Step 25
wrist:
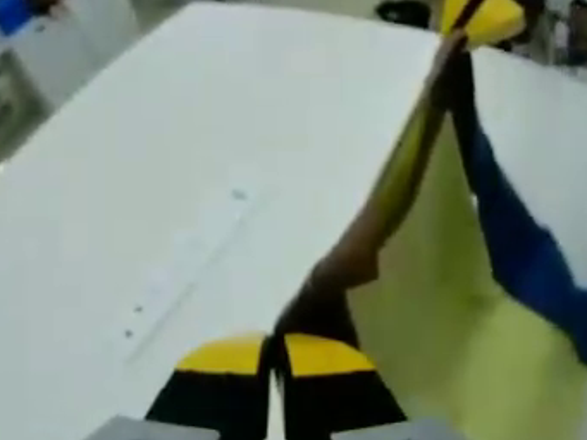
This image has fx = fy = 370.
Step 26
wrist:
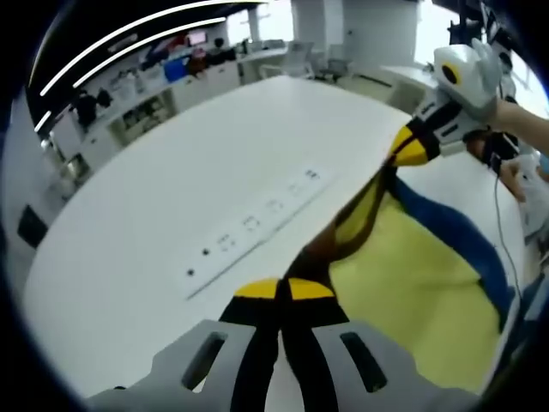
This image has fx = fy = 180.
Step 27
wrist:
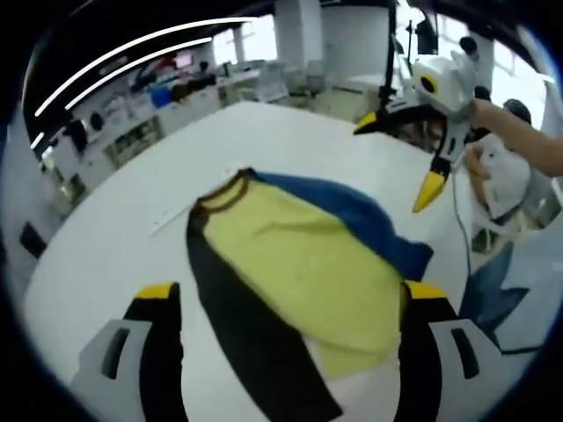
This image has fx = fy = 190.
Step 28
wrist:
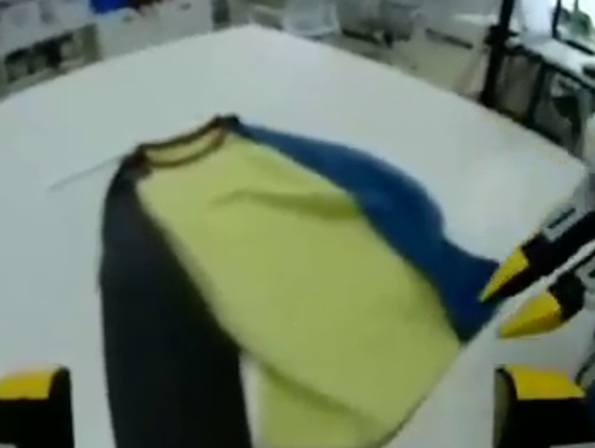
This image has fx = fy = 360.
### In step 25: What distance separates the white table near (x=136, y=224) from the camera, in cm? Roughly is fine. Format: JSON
{"result_cm": 48}

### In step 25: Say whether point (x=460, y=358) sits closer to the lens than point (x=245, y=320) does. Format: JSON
{"result": true}

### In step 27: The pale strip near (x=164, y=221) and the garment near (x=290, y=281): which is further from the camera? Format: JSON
{"result": "pale strip"}

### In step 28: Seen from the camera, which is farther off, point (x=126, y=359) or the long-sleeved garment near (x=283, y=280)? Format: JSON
{"result": "long-sleeved garment near (x=283, y=280)"}

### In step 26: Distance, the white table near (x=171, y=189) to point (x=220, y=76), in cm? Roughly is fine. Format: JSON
{"result_cm": 192}

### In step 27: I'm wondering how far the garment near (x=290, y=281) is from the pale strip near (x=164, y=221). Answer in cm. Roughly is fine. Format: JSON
{"result_cm": 31}

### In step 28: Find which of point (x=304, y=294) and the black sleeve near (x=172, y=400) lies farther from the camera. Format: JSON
{"result": "point (x=304, y=294)"}

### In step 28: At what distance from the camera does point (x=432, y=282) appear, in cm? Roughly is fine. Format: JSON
{"result_cm": 28}

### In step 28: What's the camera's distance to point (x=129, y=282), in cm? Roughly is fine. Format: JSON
{"result_cm": 30}

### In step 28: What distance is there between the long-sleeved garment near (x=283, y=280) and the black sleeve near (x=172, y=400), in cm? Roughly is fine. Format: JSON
{"result_cm": 14}

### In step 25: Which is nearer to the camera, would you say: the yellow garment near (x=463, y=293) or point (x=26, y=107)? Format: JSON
{"result": "yellow garment near (x=463, y=293)"}

